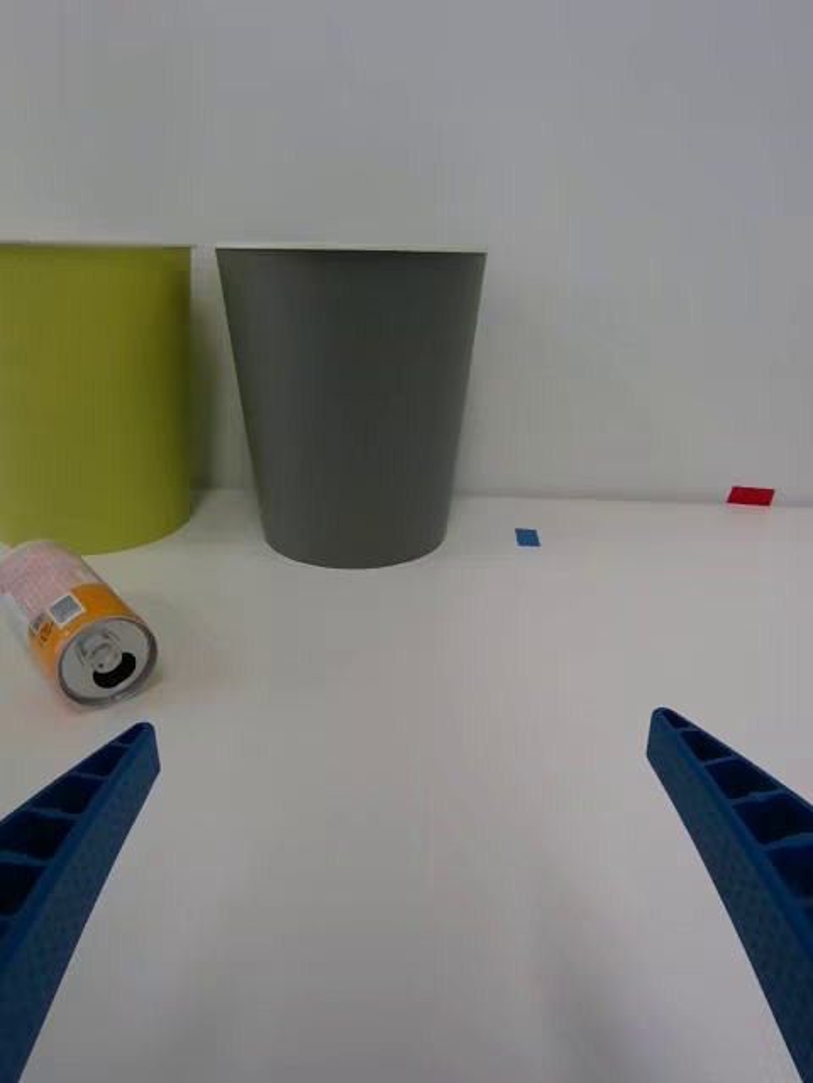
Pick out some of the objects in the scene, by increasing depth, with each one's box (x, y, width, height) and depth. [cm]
- orange soda can: [0, 540, 158, 167], 33.6 cm
- dark gray bin: [217, 247, 269, 322], 43.8 cm
- yellow-green bin: [0, 244, 190, 309], 45.7 cm
- blue tape piece: [515, 528, 25, 19], 57.7 cm
- red tape piece: [727, 486, 49, 20], 67.1 cm

